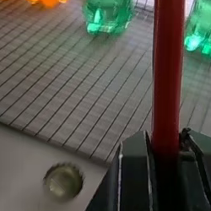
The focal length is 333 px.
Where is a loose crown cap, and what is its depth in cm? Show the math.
Location: (62, 180)
Edge pixels: (43, 182), (83, 182)
Apparent size = 83 - 43 = 40 px
Actual size: about 2.9 cm
Distance = focal length * actual size / apparent size = 333 * 2.9 / 40 = 24.1 cm
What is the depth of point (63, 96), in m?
0.305
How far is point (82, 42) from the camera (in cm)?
37.0
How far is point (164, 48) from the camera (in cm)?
7.4
